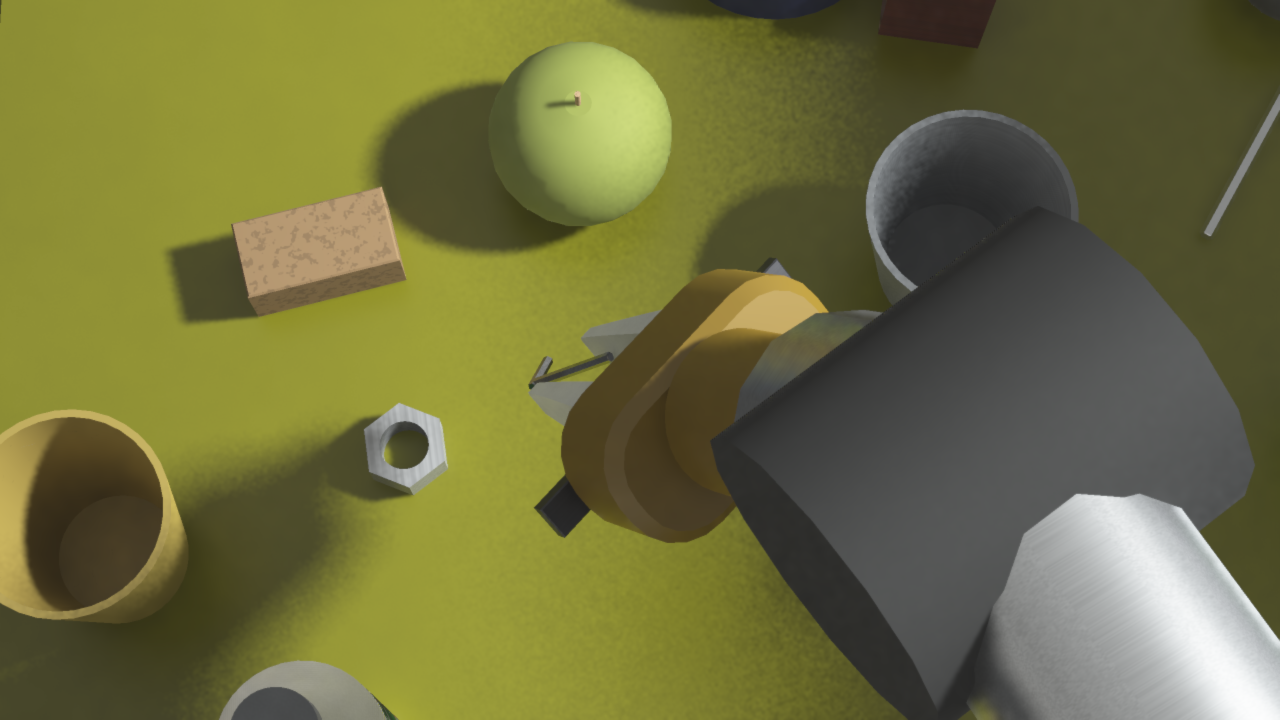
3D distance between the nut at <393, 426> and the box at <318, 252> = 0.08m
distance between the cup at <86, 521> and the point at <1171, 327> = 0.52m
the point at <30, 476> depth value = 0.88m
